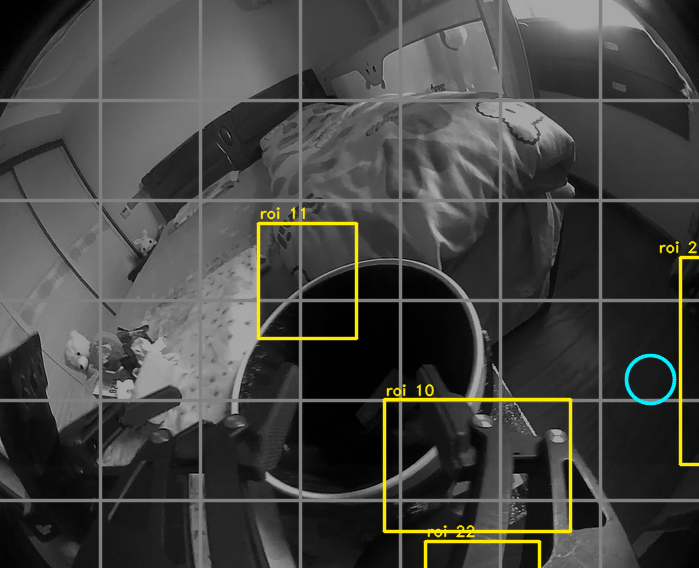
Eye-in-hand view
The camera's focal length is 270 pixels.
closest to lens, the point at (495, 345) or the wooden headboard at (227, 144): point at (495, 345)
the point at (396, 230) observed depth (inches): 13.1
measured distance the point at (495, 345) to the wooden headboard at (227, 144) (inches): 91.6
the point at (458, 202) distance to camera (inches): 12.5
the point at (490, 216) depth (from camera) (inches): 13.1
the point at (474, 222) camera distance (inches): 12.9
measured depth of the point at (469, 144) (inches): 12.6
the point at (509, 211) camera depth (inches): 16.7
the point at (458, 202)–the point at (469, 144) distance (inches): 4.1
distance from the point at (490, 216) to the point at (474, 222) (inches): 1.3
